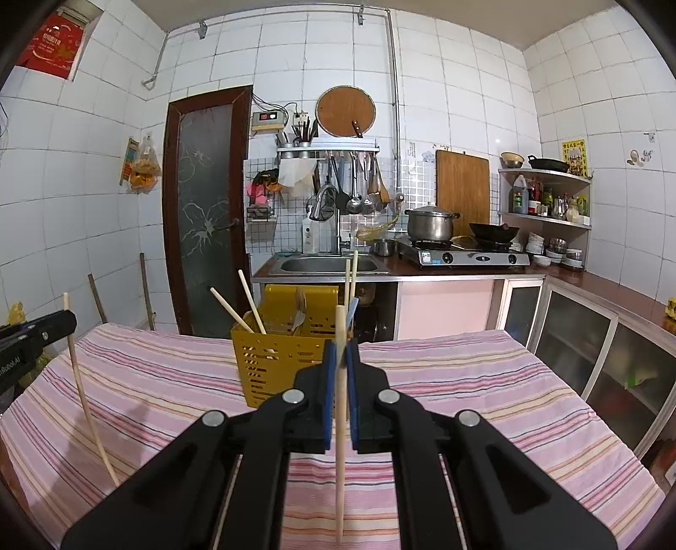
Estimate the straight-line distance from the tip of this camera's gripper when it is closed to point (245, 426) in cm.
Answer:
6.8

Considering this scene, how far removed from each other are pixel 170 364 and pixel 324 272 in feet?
2.445

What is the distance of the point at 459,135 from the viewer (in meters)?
1.454

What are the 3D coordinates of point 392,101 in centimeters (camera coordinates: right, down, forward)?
(34.3, -113.3, 137.6)

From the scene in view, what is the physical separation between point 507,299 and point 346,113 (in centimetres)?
140.9

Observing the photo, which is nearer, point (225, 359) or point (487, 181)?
point (225, 359)

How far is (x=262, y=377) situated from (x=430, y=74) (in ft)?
6.560

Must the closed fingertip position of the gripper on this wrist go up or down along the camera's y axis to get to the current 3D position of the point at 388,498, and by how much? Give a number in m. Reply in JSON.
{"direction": "down", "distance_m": 0.186}

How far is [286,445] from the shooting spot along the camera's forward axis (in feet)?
0.212

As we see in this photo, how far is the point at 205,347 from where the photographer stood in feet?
1.530

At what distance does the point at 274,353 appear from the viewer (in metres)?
0.302

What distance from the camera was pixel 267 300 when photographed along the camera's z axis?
36.4 centimetres

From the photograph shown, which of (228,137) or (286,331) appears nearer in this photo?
(286,331)

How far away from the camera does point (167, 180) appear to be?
4.624ft

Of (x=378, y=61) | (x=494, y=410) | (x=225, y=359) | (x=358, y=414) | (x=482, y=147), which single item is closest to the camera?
(x=358, y=414)

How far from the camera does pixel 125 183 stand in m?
1.229

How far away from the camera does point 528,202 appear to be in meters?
1.392

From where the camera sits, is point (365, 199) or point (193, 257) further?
point (193, 257)

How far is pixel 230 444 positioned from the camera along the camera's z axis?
0.205 ft

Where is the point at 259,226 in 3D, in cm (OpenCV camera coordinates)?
(-48.9, -31.2, 153.4)

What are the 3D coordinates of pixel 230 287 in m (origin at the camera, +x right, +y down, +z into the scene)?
(-0.730, 0.062, 1.639)

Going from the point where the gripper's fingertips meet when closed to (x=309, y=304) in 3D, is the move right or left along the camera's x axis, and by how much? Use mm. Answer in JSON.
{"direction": "left", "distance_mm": 43}

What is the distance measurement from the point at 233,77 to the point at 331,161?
954 millimetres

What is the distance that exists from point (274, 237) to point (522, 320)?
5.100ft

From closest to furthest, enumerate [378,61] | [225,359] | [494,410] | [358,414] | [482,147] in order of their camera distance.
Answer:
1. [358,414]
2. [494,410]
3. [225,359]
4. [378,61]
5. [482,147]

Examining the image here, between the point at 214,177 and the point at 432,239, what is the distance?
4.432 ft

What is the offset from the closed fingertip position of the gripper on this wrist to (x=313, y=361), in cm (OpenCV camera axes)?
(-3.2, 6.4, 17.1)
